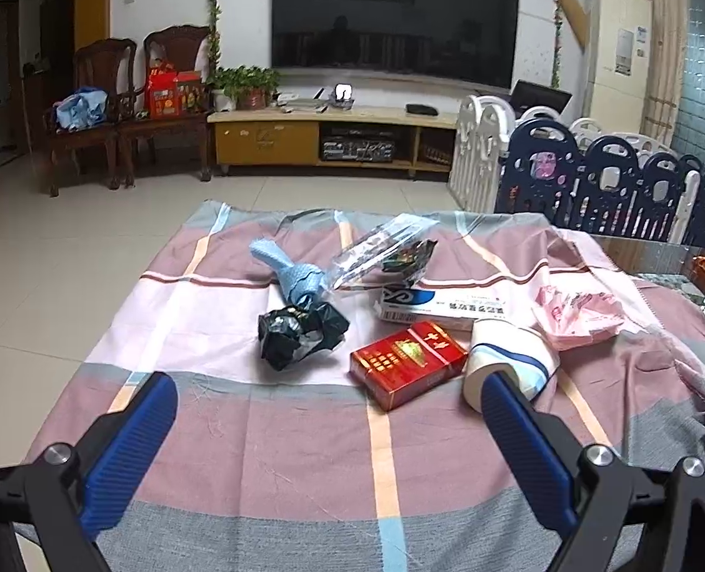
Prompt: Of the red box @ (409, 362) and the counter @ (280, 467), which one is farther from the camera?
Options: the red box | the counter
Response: the red box

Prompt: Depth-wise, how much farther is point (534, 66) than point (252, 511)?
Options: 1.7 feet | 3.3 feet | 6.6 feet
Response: 6.6 feet

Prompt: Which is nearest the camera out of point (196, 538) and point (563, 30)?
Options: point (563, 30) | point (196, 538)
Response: point (196, 538)

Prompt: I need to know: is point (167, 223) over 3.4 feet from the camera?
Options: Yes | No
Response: Yes

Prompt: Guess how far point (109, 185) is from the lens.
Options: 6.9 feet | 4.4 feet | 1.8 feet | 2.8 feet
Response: 6.9 feet

